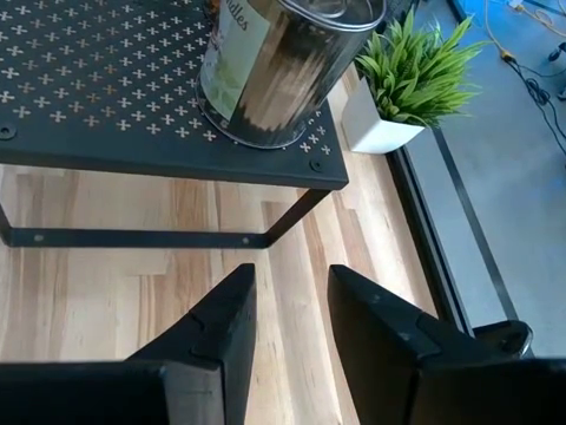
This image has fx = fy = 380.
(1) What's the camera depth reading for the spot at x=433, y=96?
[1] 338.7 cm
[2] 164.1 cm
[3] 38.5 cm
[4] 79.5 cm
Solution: [3] 38.5 cm
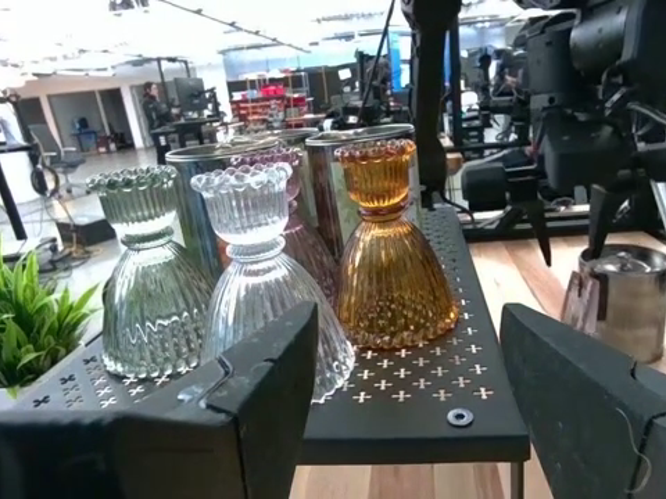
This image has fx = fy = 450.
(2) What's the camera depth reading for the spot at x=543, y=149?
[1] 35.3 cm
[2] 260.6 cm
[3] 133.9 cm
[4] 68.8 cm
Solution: [1] 35.3 cm
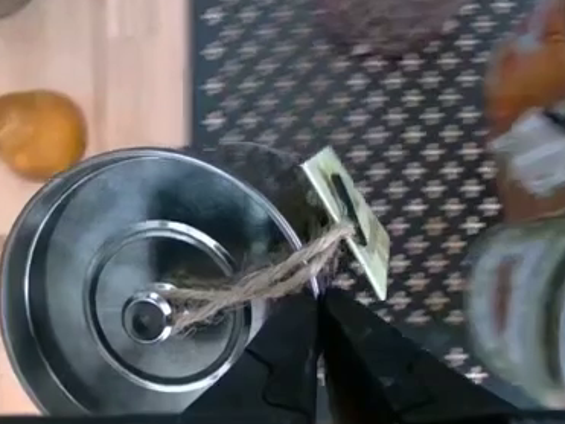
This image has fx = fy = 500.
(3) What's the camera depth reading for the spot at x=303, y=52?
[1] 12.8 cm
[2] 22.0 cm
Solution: [2] 22.0 cm
